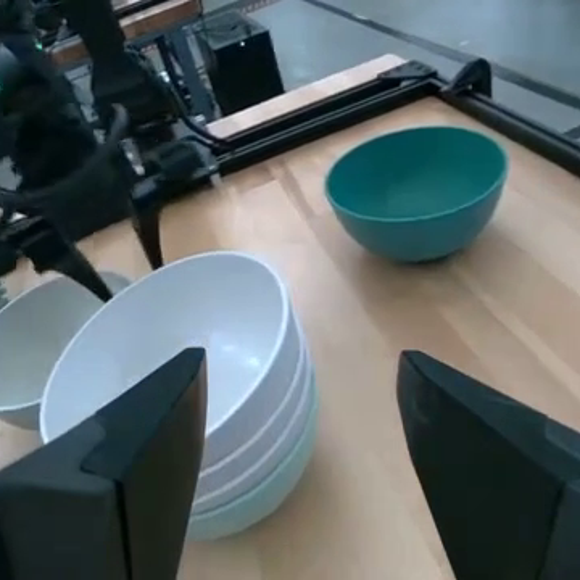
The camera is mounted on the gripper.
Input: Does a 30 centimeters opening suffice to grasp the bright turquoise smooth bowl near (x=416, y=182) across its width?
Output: yes
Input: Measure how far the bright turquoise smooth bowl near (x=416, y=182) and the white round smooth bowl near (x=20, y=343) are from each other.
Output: 40 centimeters
